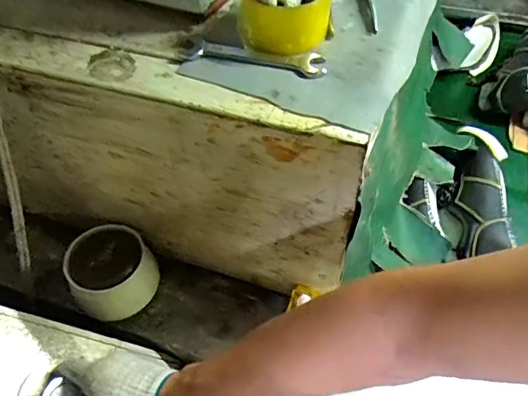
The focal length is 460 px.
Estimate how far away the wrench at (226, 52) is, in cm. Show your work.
Opposite edges: (183, 54), (327, 70)
Real size across the line of sight ≈ 14.8 cm
Apparent size = √((327 − 183)² + (70 − 54)²) = 145 px
Depth = focal length × real size ÷ apparent size = 460 × 14.8 ÷ 145 = 47.0 cm
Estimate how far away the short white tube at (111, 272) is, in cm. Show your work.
Opposite edges: (62, 272), (159, 272)
Real size across the line of sight ≈ 14.0 cm
Apparent size = 159 − 62 = 97 px
Depth = focal length × real size ÷ apparent size = 460 × 14.0 ÷ 97 = 66.4 cm
